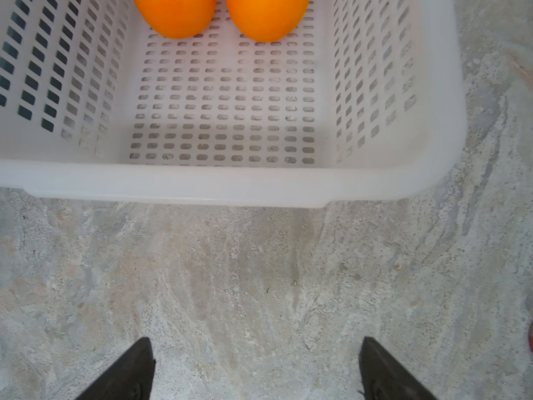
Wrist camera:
Query: Can you tell me whether moving the gripper 0.06 metres forward would leave its fingertips short of the white basket @ (73, 108)? Format: JSON
Result: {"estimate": true}
Query: Seen in this image, does the white basket @ (73, 108) lie left or right of the gripper? Format: JSON
Result: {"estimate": "left"}
Query: Toward which side of the frame must the orange @ (175, 3) be moved to get to the white basket @ (73, 108)? Say left or right. Format: JSON
Result: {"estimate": "left"}
